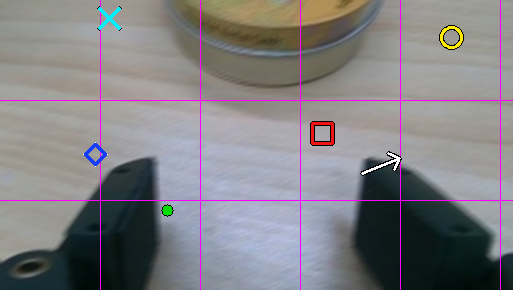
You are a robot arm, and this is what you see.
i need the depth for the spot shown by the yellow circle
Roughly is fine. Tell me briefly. 153 mm from the camera.
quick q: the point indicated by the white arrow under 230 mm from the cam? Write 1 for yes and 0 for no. 1
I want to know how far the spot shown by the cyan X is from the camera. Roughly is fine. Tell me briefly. The spot shown by the cyan X sits about 151 mm away.
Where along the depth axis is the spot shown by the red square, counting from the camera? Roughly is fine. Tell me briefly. Around 128 mm.
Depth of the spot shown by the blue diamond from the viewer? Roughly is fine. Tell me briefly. Roughly 119 mm from the viewpoint.
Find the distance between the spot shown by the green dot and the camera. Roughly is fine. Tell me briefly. Roughly 111 mm from the viewpoint.
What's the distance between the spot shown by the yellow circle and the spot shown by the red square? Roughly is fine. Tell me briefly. The distance is about 63 mm.
